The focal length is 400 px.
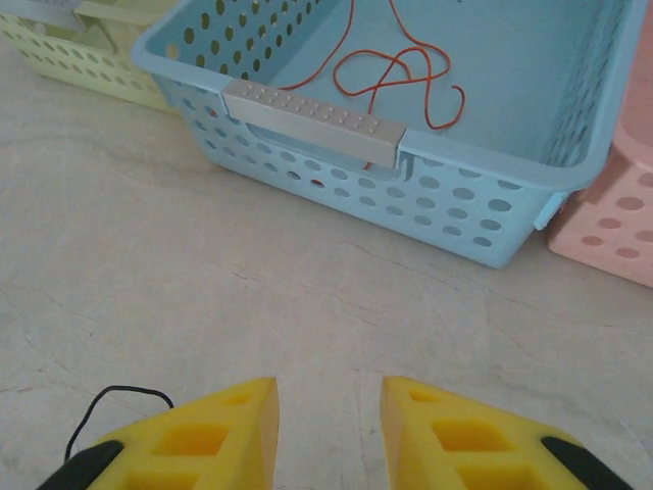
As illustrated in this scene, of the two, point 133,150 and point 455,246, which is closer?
point 455,246

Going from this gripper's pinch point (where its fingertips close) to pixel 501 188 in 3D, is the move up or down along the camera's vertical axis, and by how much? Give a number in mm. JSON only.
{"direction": "up", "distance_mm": 57}

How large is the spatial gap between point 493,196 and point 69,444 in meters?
0.214

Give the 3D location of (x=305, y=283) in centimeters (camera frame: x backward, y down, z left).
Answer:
(-21.3, 1.9, 0.9)

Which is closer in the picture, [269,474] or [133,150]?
[269,474]

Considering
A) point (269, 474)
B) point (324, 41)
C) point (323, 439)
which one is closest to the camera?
point (269, 474)

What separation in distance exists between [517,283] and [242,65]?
212mm

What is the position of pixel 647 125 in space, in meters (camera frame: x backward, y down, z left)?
(-0.240, -0.073, -0.197)

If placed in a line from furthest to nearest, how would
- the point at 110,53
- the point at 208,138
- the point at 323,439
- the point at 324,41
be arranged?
the point at 324,41 → the point at 110,53 → the point at 208,138 → the point at 323,439

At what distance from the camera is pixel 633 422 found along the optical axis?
0.542 ft

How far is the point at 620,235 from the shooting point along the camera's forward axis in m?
0.171

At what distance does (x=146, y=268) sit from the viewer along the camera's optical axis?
22.7 cm

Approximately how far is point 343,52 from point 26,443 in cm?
30.9

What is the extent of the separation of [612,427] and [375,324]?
0.106 meters

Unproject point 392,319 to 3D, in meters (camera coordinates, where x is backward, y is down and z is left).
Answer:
(-0.198, 0.036, -0.035)

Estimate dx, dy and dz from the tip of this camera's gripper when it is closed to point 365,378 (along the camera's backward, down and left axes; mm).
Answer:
(-92, 26, -19)

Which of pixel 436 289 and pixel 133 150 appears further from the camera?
pixel 133 150

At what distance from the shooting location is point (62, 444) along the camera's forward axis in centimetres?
18.2

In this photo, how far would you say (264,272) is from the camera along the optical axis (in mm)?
218

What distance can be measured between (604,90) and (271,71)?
0.212 metres

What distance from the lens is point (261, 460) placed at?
7.5cm

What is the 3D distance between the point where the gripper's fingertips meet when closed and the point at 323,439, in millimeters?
94

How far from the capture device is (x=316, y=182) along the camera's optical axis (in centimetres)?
21.8

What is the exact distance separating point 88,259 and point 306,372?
0.147 metres

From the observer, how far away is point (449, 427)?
0.070 meters

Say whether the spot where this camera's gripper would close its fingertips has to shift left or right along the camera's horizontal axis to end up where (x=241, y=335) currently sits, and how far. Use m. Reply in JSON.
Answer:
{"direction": "left", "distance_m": 0.042}

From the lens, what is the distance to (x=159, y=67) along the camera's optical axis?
18.1cm
